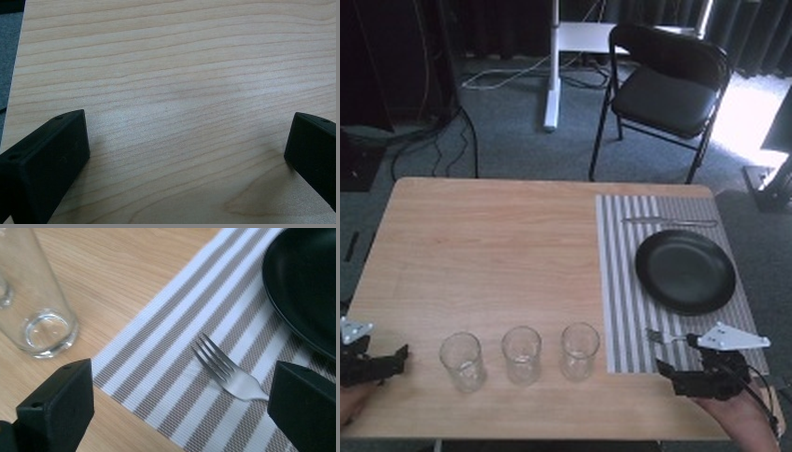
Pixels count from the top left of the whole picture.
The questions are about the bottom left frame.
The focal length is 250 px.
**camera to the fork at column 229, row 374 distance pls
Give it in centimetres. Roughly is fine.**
The camera is separated from the fork at column 229, row 374 by 19 centimetres.

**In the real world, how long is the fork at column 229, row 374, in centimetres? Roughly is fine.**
The estimated length of the fork at column 229, row 374 is 7 centimetres.

